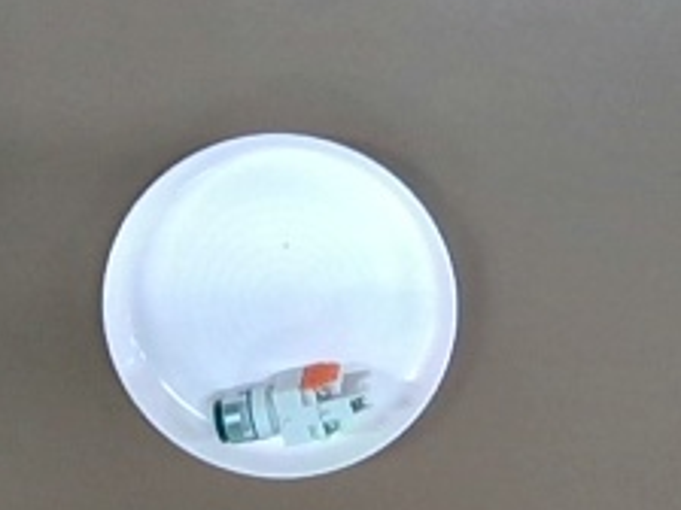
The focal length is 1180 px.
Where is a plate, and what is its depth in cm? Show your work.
Position in the image: (275, 253)
Edge pixels: (104, 306), (454, 306)
Span in the image = 454 - 104 = 350 px
Real span ≈ 18.4 cm
Distance = focal length * real span / span in the image = 1180 * 18.4 / 350 = 62.0 cm
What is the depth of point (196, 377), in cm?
63.4
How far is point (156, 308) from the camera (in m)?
0.628
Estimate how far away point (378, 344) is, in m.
0.632
